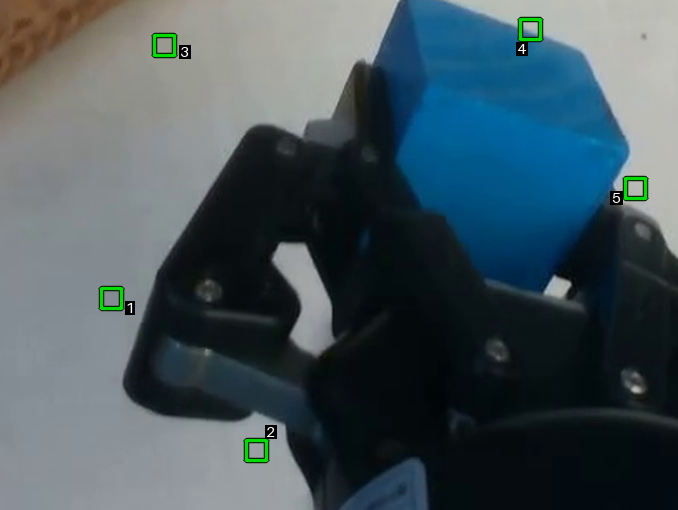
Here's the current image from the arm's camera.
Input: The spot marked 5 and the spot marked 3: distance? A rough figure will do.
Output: 27 centimeters
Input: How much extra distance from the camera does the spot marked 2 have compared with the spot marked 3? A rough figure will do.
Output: 14 centimeters
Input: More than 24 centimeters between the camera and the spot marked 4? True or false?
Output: true
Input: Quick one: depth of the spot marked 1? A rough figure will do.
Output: 56 centimeters
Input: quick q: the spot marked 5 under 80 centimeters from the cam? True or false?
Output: true
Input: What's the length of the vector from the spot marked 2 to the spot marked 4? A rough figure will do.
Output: 30 centimeters
